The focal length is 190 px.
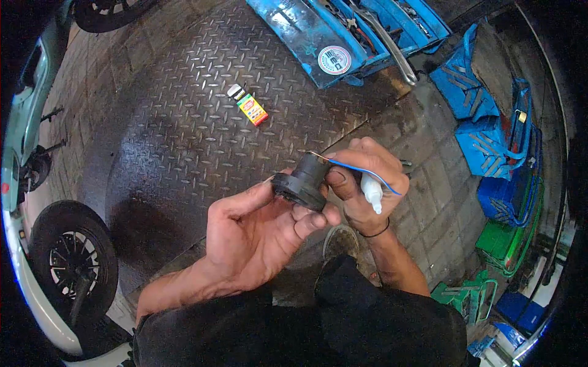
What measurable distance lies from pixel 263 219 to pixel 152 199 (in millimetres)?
475

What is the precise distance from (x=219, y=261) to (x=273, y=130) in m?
0.370

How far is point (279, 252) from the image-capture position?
0.176 metres

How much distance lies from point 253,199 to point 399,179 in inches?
5.48

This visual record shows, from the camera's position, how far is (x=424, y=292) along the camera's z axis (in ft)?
0.827

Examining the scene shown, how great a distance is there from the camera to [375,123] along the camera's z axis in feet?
1.561

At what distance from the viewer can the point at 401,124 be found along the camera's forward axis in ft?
1.571

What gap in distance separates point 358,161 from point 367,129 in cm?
37.2

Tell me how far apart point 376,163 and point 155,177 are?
570mm

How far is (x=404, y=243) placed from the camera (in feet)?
1.740

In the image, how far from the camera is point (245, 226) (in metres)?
0.178

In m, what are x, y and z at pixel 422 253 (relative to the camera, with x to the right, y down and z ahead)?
(0.482, 0.268, 0.547)

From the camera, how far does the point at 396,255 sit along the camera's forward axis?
237 millimetres

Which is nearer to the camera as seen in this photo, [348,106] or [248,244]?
[248,244]

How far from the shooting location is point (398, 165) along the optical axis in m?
0.184

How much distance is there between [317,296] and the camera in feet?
1.564

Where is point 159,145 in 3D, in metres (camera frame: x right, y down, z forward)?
(-0.391, -0.106, 0.448)

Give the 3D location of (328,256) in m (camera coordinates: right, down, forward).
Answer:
(0.096, 0.200, 0.474)

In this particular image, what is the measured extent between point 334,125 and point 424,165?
1.074 feet
